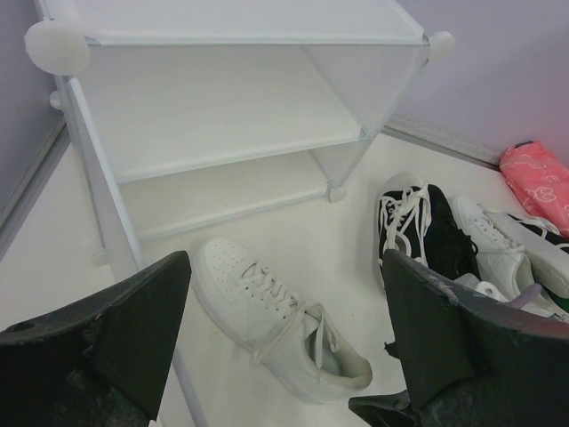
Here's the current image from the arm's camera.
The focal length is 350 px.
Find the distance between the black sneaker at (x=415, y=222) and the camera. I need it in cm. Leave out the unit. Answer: 57.9
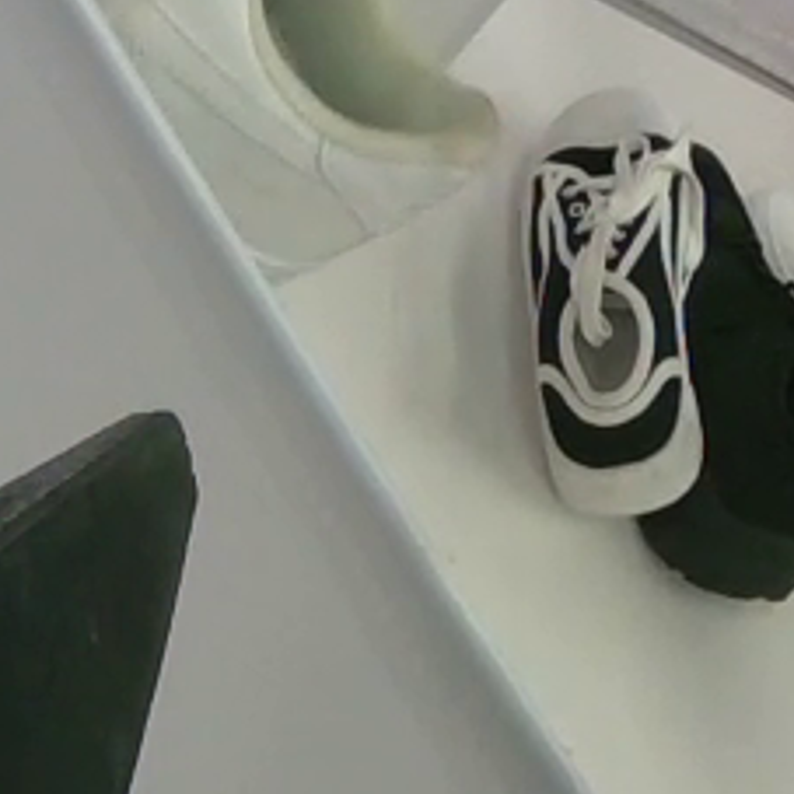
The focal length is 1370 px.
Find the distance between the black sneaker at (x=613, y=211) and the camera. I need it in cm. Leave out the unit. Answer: 68.9
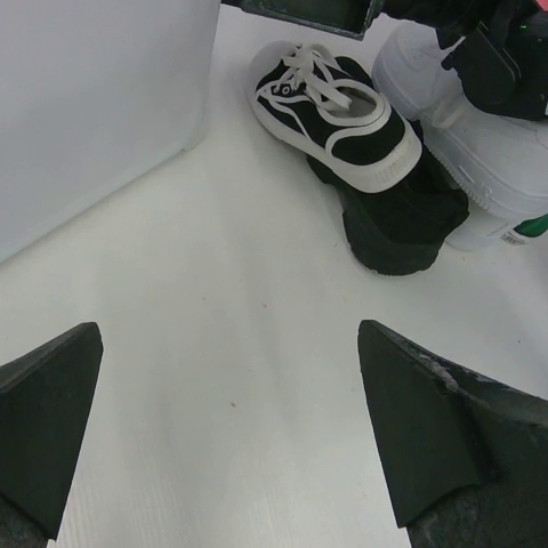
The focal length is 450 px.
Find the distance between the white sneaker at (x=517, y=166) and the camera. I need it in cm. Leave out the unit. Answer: 39.8
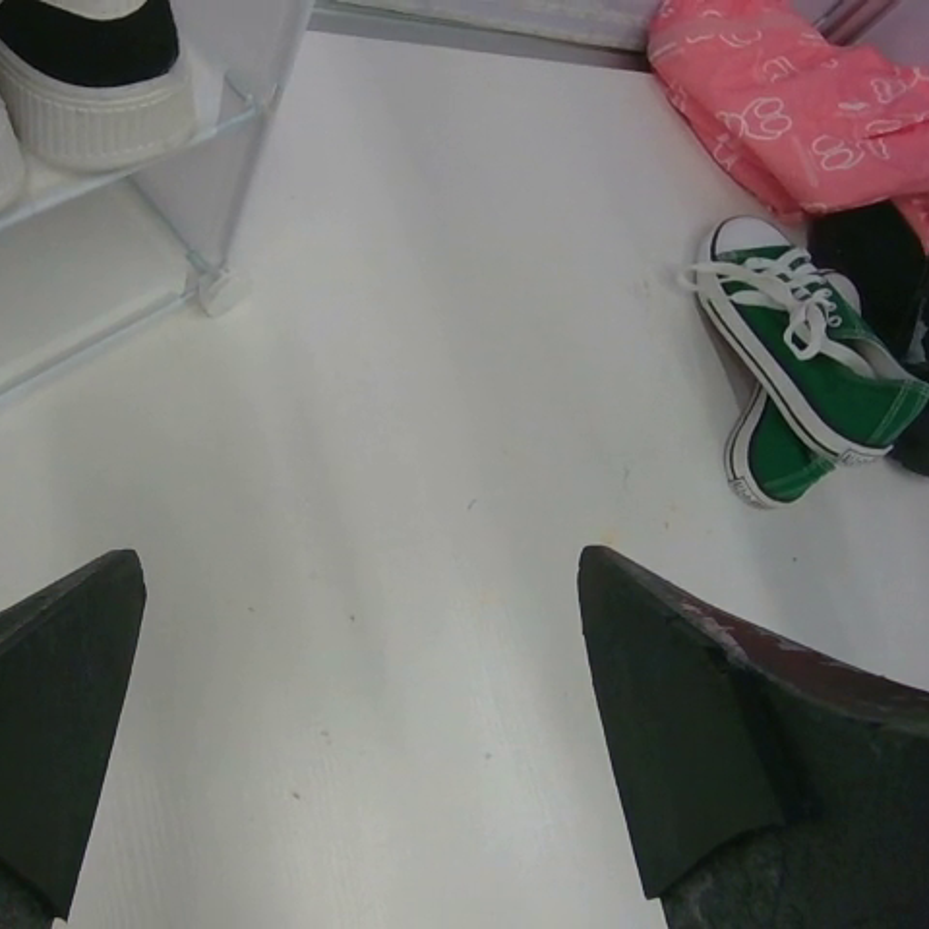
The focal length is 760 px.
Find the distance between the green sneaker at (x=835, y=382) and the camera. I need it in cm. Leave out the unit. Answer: 54.0
